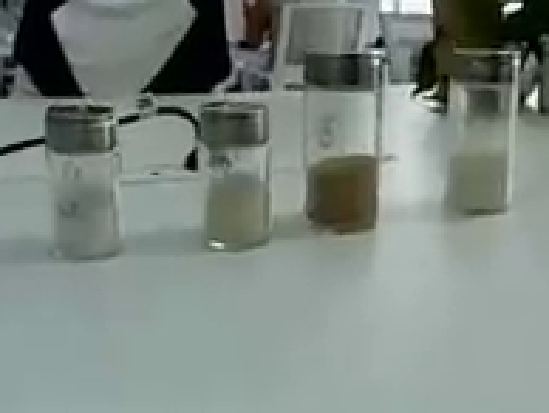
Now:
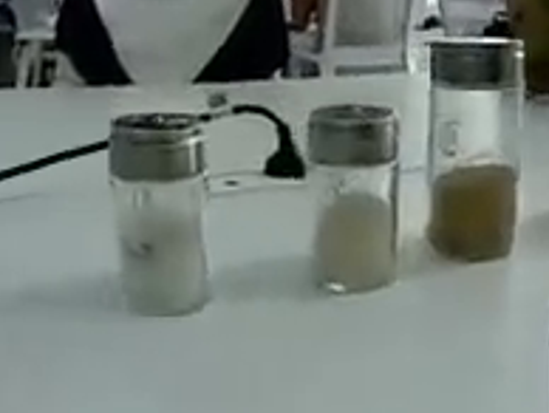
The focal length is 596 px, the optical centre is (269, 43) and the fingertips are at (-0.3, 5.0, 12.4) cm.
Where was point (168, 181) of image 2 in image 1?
[88, 153]
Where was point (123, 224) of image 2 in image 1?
[56, 192]
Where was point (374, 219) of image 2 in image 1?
[251, 192]
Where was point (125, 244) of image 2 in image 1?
[58, 208]
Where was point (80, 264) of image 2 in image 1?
[23, 230]
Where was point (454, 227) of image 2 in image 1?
[326, 204]
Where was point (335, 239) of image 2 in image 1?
[218, 207]
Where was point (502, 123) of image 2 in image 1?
[372, 120]
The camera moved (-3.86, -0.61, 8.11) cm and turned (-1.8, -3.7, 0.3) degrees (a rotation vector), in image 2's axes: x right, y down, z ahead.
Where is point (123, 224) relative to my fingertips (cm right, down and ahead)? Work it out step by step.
Match in image 1: (56, 192)
Lens distortion: large, but it has little effect on this depth
Without the rotation = (56, 192) rotated by (1.8, 3.7, -0.3) degrees = (101, 170)
Parallax in y = 170 - 224 = -54 px
Pixels from centre = 170 - 43 = 127 px
Depth = (focal length · move down - pixels from centre · move ahead) / parallax = (596 · (-0.61) - 127 · 8.11) / (-54) = (-363.56 - 1029.97) / (-54) = -1393.53 / (-54) = 25.8 cm
Right of the camera ≈ -6.7 cm
Down from the camera ≈ 8.3 cm
Offset = (right, down, depth) - fingertips = (-6.7, 8.3, 25.8) - (-0.3, 5.0, 12.4) = (-6.4, 3.3, 13.4) cm
Is that point where the fingertips would close? no
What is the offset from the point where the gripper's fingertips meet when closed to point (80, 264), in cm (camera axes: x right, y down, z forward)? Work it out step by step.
Match in image 1: (23, 230)
Lens distortion: large, but it has little effect on this depth
Without the rotation = (23, 230) rotated by (1.8, 3.7, -0.3) degrees = (70, 207)
Parallax in y = 207 - 264 = -57 px
Pixels from centre = 207 - 43 = 164 px
Depth = (focal length · move down - pixels from centre · move ahead) / parallax = (596 · (-0.61) - 164 · 8.11) / (-57) = (-363.56 - 1330.04) / (-57) = -1693.6 / (-57) = 29.7 cm
Right of the camera ≈ -10.3 cm
Down from the camera ≈ 12.0 cm
Offset = (right, down, depth) - fingertips = (-10.3, 12.0, 29.7) - (-0.3, 5.0, 12.4) = (-10.0, 7.0, 17.3) cm
Is that point where the fingertips would close? no
